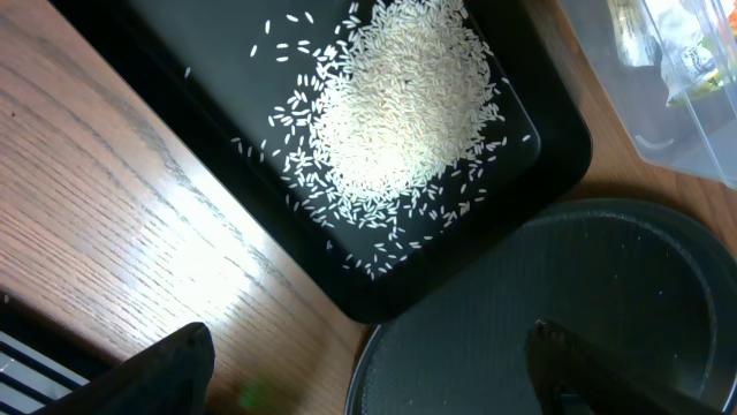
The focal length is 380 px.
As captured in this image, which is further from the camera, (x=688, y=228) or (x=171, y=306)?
(x=688, y=228)

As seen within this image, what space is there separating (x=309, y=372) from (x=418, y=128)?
0.684ft

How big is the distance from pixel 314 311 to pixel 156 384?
218 mm

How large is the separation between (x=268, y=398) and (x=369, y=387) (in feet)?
0.268

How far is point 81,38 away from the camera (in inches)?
8.21

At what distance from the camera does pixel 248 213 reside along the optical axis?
0.253 metres

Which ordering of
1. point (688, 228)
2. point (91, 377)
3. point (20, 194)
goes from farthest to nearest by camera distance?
1. point (688, 228)
2. point (91, 377)
3. point (20, 194)

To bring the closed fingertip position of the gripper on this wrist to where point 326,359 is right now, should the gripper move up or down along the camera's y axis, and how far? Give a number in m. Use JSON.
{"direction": "down", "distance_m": 0.086}

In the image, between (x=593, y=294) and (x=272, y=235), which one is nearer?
(x=272, y=235)

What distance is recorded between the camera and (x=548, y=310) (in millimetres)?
309

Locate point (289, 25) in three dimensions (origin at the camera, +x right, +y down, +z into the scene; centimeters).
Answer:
(-5.0, -10.8, 22.1)

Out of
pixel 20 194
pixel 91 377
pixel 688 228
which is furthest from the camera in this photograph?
pixel 688 228

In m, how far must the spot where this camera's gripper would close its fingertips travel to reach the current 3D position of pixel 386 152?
0.173

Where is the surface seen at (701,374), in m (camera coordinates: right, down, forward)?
(0.314, 0.159, 0.355)

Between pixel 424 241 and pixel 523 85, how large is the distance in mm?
126

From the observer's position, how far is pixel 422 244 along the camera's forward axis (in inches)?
10.92

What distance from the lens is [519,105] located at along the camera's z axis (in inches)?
10.09

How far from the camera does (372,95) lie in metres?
0.240

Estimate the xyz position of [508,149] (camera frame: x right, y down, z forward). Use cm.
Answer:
(9.5, -4.2, 26.5)

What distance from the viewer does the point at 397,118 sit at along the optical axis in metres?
0.247

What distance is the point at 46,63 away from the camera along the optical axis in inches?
8.26

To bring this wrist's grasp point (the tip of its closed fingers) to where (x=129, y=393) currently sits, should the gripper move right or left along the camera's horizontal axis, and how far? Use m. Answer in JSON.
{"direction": "left", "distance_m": 0.041}

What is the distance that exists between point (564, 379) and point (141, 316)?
27.9 cm

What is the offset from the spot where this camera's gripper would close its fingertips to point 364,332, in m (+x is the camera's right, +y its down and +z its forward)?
(-0.006, 0.064, 0.201)

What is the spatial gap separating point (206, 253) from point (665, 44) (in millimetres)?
316

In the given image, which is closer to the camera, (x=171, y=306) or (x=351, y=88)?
(x=351, y=88)

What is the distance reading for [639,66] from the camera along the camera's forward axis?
0.237 meters
